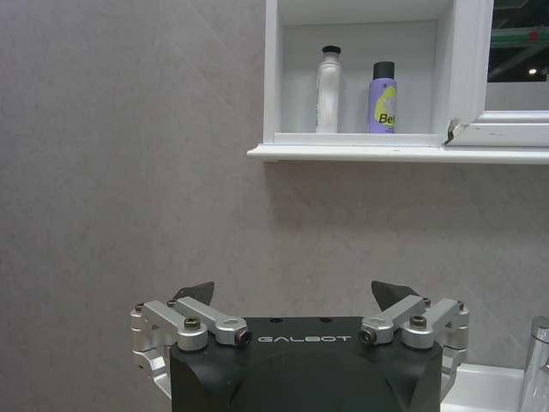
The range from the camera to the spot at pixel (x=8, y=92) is 69.8 cm.
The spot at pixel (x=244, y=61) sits 63.0 cm from the camera.
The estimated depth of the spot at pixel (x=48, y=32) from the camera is 67.4 cm.
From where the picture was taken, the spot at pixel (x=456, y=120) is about 47.7 cm away.
